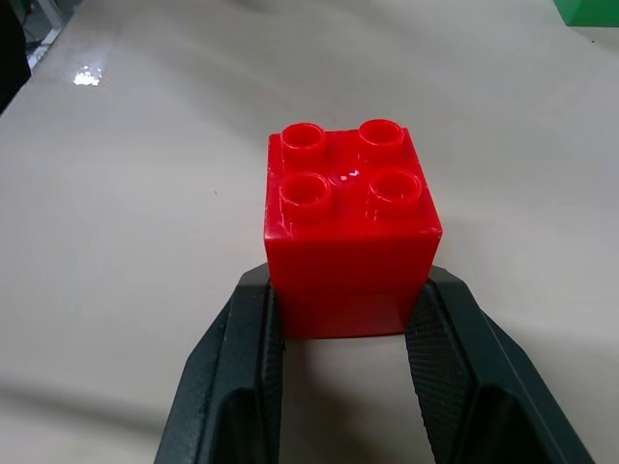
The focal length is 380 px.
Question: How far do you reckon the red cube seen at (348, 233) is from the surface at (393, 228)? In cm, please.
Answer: 0.8 cm

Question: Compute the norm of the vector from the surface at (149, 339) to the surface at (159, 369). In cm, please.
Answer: 0.8 cm

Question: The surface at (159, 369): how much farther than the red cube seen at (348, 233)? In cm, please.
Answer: 2.2 cm

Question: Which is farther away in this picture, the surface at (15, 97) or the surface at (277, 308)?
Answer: the surface at (15, 97)

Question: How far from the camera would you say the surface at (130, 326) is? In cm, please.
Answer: 9.5 cm

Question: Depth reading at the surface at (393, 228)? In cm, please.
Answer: 6.7 cm

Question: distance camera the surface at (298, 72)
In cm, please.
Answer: 15.5 cm

